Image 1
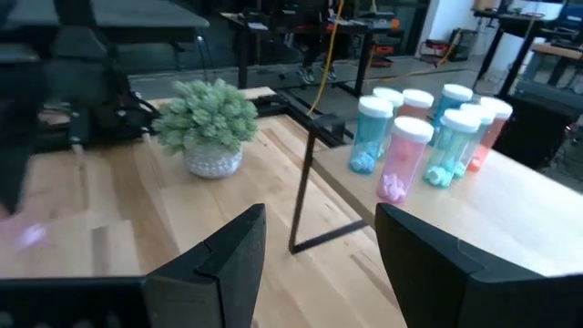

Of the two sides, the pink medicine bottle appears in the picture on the right.
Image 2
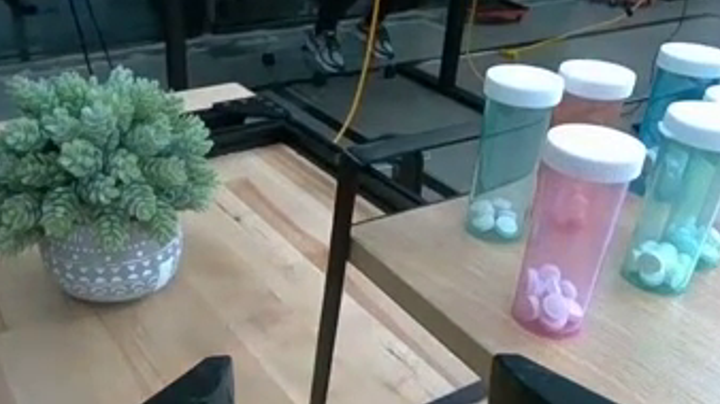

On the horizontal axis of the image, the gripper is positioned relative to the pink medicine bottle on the left.
